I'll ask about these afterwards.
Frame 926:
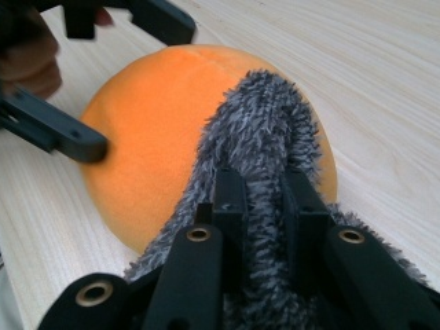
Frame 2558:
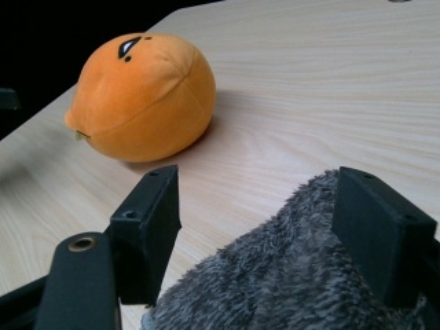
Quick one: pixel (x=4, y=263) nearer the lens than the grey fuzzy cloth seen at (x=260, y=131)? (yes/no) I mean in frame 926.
no
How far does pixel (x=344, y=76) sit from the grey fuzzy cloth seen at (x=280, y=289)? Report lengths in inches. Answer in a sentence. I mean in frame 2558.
The vector from the grey fuzzy cloth seen at (x=280, y=289) to pixel (x=344, y=76) has a length of 8.8 in.
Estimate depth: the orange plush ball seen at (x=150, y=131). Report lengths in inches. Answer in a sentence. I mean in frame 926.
From where the picture was taken, the orange plush ball seen at (x=150, y=131) is about 5.3 in away.
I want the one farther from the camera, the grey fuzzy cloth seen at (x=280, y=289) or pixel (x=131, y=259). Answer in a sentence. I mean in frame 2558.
Of the grey fuzzy cloth seen at (x=280, y=289) and pixel (x=131, y=259), the one with the larger depth is the grey fuzzy cloth seen at (x=280, y=289).
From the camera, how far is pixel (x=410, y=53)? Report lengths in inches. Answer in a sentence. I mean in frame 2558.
As far as I can tell, pixel (x=410, y=53) is 10.1 in from the camera.
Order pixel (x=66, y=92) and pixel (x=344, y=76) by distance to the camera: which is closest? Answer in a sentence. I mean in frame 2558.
Of pixel (x=344, y=76) and pixel (x=66, y=92), the one nearer the lens is pixel (x=344, y=76).
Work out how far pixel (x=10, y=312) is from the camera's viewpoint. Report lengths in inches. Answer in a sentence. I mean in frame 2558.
The depth of pixel (x=10, y=312) is 2.4 in.
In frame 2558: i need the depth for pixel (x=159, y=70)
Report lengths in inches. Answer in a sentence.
Looking through the camera, pixel (x=159, y=70) is about 8.9 in away.
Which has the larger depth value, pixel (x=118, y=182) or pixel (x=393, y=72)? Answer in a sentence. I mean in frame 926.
Measured from the camera, the farther of pixel (x=118, y=182) and pixel (x=393, y=72) is pixel (x=393, y=72).
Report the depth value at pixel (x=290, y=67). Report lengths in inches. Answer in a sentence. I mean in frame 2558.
The distance between the camera and pixel (x=290, y=67) comes out to 12.6 in.
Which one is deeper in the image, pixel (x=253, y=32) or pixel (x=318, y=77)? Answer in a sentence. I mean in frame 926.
Out of pixel (x=318, y=77) and pixel (x=253, y=32), the one further from the camera is pixel (x=253, y=32).
